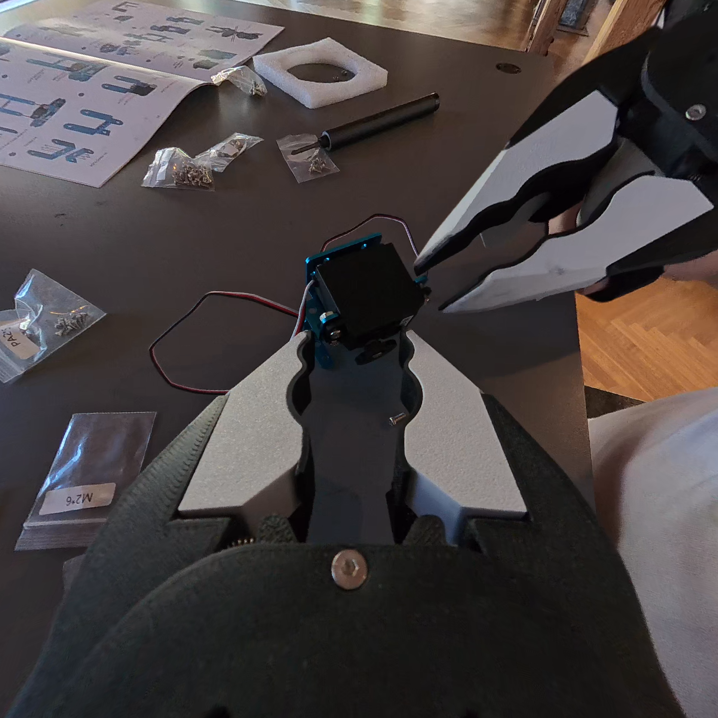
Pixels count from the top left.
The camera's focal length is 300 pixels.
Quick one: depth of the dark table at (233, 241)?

23.0 cm

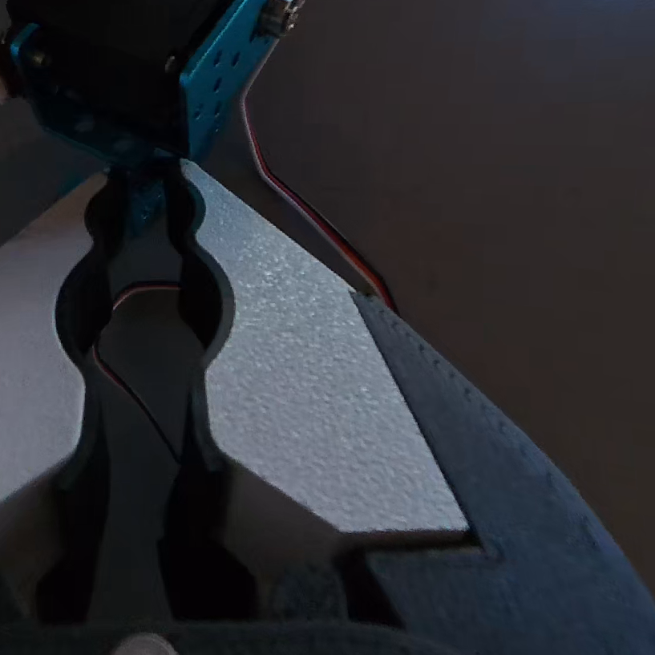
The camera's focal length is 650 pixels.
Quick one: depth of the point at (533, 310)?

18.7 cm

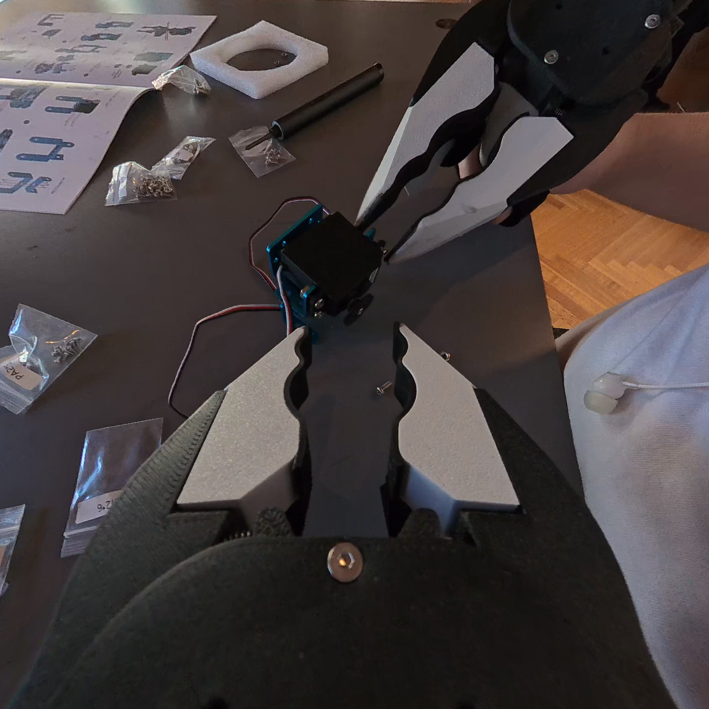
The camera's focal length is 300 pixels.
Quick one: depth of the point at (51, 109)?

30.2 cm

